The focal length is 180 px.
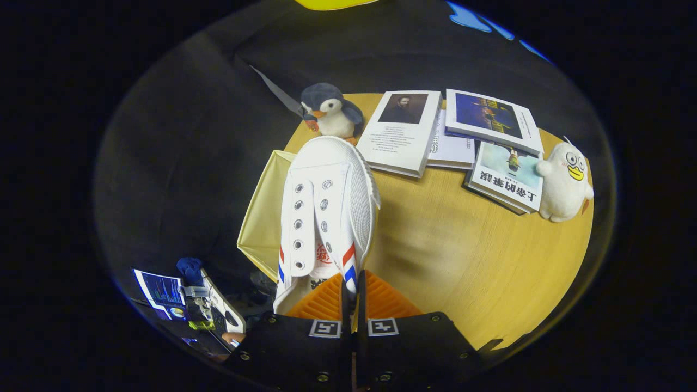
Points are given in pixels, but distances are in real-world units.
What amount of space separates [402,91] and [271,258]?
0.622m

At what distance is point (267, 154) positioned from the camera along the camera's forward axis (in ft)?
3.100

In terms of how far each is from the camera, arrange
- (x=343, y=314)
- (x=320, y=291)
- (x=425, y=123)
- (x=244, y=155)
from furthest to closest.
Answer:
(x=244, y=155) > (x=425, y=123) > (x=320, y=291) > (x=343, y=314)

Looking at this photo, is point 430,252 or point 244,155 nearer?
point 430,252

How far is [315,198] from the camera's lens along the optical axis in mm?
136

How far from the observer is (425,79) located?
41.3 cm

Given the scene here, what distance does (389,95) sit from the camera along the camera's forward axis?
1.396ft

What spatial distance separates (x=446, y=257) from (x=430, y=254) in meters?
0.036

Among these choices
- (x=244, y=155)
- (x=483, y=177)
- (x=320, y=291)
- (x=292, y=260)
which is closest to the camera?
(x=320, y=291)

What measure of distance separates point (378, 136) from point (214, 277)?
4.519ft

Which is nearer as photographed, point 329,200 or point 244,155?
point 329,200

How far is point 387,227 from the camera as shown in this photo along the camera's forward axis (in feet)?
1.304

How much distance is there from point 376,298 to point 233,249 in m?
1.223

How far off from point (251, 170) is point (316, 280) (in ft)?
3.263

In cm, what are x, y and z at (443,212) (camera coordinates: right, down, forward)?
(19.6, 2.3, 35.9)

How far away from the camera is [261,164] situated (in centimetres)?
94.5

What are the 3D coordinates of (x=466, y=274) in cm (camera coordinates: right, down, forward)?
(23.6, 17.4, 29.5)

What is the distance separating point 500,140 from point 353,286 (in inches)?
15.63

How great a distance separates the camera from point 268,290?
901 mm

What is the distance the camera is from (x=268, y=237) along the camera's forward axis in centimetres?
42.8

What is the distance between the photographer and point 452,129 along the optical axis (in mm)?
310

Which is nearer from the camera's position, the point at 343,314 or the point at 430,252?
the point at 343,314

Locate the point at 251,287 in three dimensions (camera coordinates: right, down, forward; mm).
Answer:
(-873, 818, 1168)
